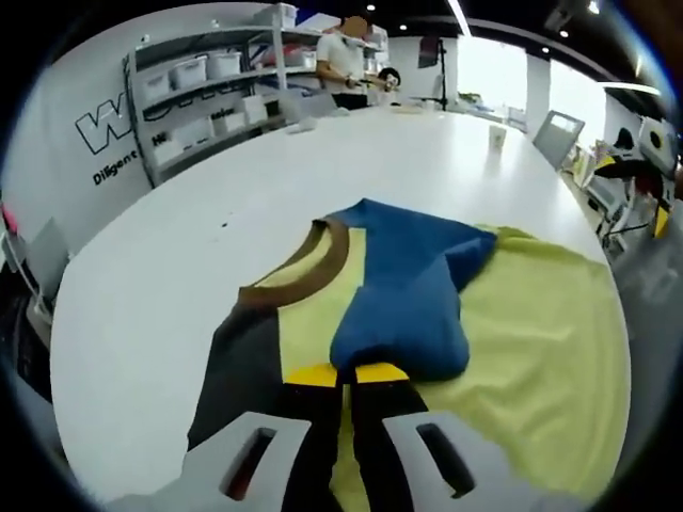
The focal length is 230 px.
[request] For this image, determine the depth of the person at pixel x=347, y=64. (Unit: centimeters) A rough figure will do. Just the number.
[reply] 118
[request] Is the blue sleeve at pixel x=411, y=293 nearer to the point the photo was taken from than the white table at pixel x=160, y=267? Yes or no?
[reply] Yes
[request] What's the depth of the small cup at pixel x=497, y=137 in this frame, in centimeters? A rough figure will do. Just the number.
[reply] 53
